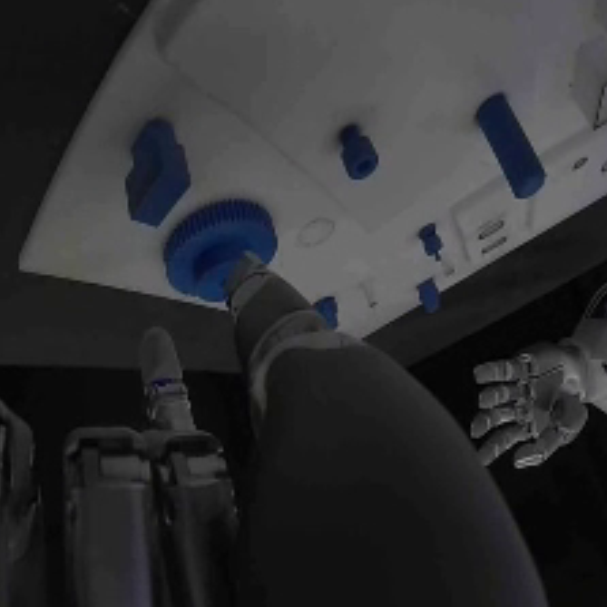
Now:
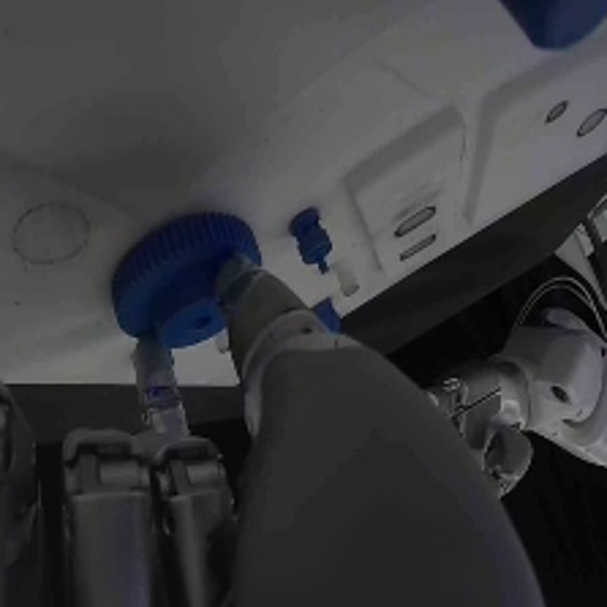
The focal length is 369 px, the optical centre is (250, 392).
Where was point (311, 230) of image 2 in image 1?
[430, 236]
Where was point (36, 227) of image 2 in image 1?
[311, 225]
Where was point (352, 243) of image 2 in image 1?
[453, 242]
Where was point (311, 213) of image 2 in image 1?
[431, 227]
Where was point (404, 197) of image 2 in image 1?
[485, 216]
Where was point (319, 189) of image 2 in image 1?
[438, 214]
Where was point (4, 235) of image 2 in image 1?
[296, 227]
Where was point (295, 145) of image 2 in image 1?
[429, 194]
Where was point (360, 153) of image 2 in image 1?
[460, 195]
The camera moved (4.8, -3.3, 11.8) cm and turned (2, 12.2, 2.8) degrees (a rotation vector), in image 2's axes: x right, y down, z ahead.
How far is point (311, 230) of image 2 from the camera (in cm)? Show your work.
In image 1: (430, 236)
Lens distortion: too large to triangulate
Depth: about 14.5 cm
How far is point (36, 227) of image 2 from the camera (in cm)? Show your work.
In image 1: (311, 225)
Lens distortion: too large to triangulate
Depth: about 9.0 cm
